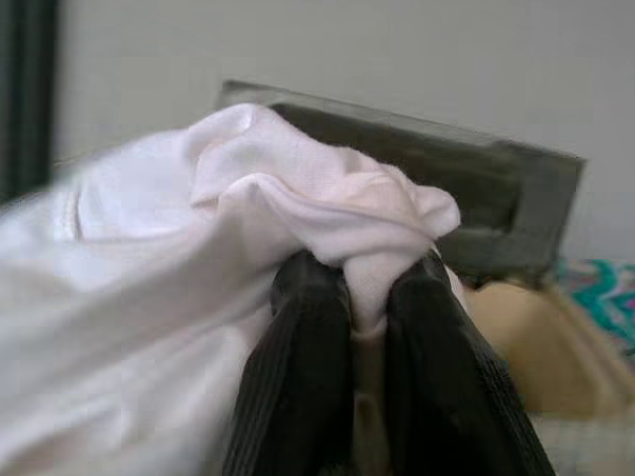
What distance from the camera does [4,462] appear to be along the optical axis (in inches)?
2.86

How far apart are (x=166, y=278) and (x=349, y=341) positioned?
4.0 cm

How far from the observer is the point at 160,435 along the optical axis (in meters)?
0.07

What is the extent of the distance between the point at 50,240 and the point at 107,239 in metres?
0.02

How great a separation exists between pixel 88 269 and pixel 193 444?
5.2 cm

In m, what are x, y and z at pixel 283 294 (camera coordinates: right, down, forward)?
(-0.006, 0.009, 0.072)

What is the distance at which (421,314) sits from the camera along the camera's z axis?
0.219 feet

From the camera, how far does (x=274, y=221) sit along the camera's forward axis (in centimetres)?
8.4

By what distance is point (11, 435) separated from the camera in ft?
0.25

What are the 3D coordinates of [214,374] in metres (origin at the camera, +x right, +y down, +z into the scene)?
(-0.018, 0.024, 0.075)

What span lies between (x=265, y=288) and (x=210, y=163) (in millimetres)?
32

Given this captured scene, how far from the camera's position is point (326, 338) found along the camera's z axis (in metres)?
0.06

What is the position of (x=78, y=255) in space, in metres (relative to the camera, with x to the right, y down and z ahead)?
(-0.060, 0.004, 0.108)

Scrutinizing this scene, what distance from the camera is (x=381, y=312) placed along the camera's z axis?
2.94 inches

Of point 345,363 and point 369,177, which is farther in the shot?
point 369,177

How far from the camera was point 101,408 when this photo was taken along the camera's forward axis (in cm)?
7.5

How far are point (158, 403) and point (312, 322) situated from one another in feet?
0.10

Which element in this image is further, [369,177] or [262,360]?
[369,177]

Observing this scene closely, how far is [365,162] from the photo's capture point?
8.8cm
